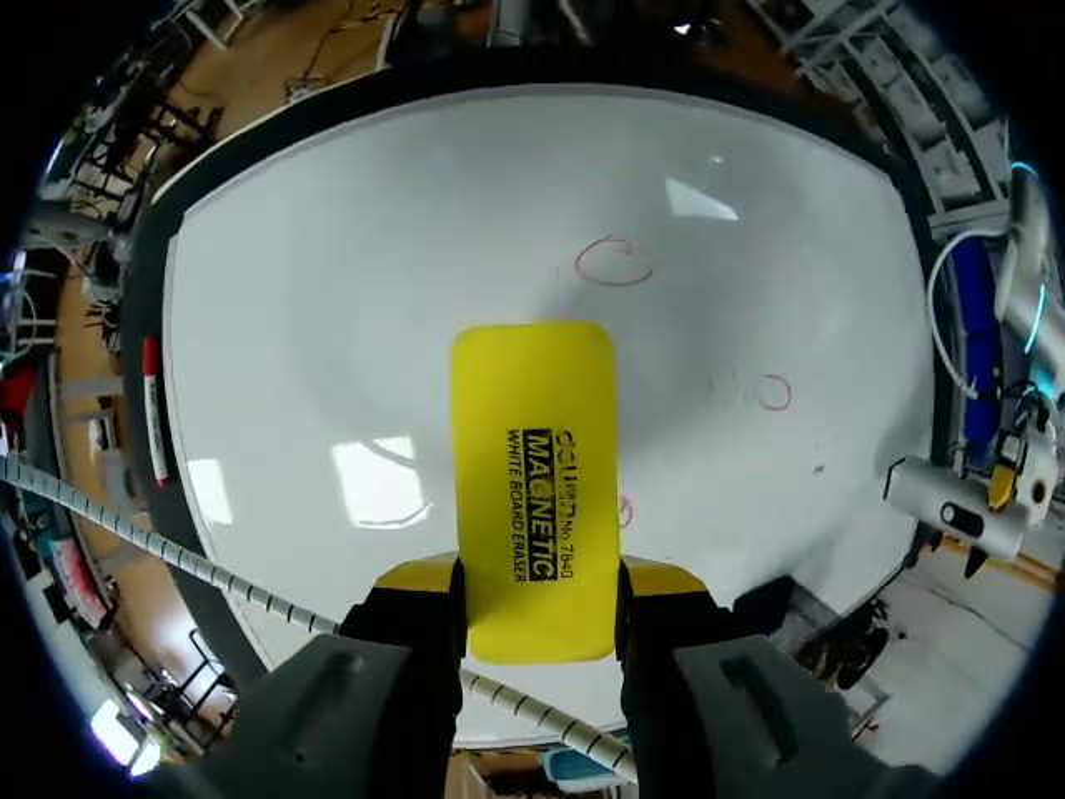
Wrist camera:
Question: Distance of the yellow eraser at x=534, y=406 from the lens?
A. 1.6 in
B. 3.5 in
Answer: B. 3.5 in

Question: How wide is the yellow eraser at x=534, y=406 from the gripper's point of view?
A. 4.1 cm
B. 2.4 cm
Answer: A. 4.1 cm

